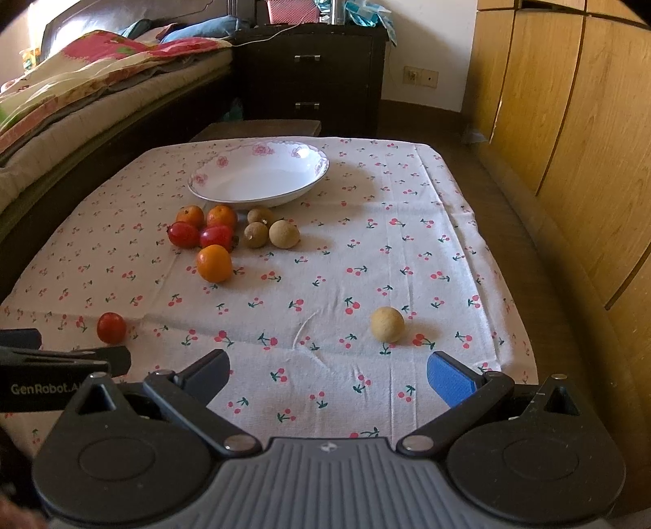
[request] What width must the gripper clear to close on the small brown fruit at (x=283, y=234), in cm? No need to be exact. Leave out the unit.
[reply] 3
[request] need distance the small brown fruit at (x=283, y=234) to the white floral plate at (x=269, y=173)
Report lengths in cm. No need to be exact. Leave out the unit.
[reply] 16
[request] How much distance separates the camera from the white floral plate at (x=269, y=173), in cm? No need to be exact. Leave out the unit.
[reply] 41
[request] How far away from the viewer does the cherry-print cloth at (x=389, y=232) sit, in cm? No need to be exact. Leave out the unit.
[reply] 33
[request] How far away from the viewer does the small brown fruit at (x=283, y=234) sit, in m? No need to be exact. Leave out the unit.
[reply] 0.29
